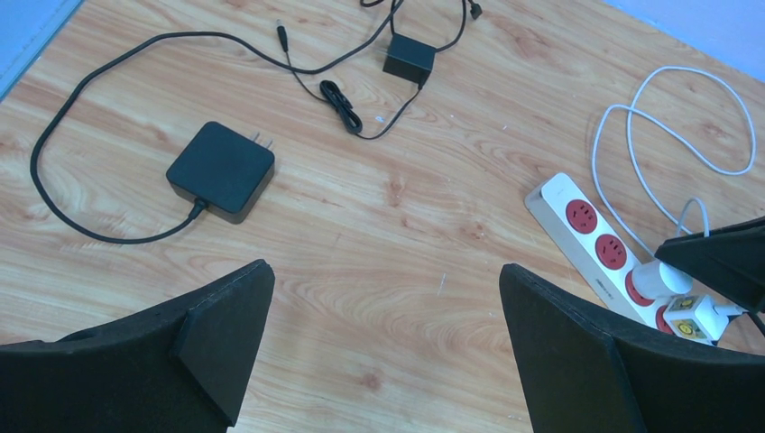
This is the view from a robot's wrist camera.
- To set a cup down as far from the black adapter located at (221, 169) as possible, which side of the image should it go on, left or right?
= right
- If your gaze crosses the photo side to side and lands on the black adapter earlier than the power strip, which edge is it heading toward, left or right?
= right
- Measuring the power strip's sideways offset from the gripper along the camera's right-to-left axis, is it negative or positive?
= negative
